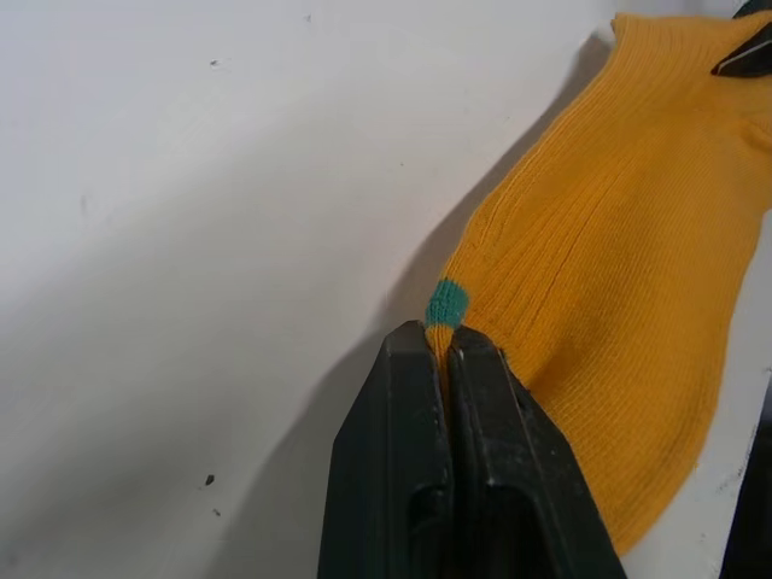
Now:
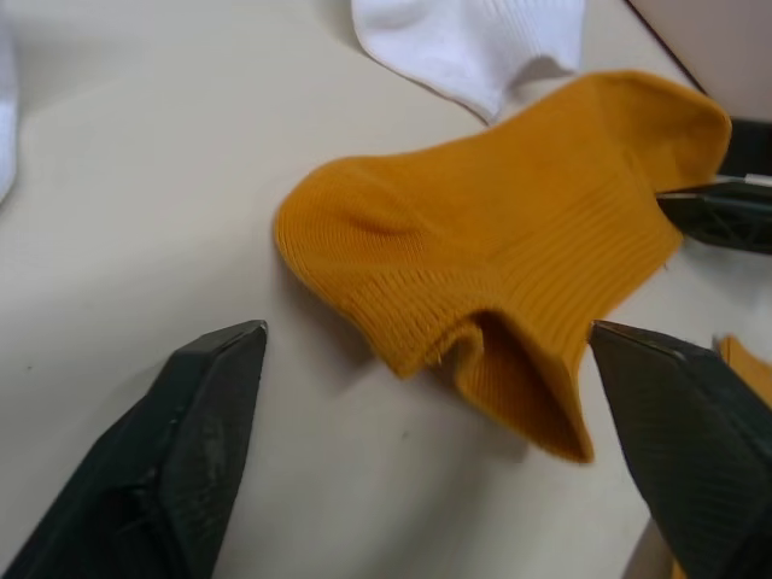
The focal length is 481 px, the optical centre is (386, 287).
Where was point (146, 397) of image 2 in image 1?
on the gripper
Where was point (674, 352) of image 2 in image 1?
on the gripper
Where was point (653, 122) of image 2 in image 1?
out of view
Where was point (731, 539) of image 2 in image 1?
on the gripper
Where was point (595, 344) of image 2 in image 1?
on the gripper
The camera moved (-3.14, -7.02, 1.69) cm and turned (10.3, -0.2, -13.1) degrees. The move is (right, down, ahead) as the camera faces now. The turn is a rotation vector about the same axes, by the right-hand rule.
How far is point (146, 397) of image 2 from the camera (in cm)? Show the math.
Same point in image 1: it moves with the camera, so can't triangulate
Depth ≈ 6.5 cm
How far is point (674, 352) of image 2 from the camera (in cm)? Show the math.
Same point in image 1: it moves with the camera, so can't triangulate
Depth ≈ 7.3 cm
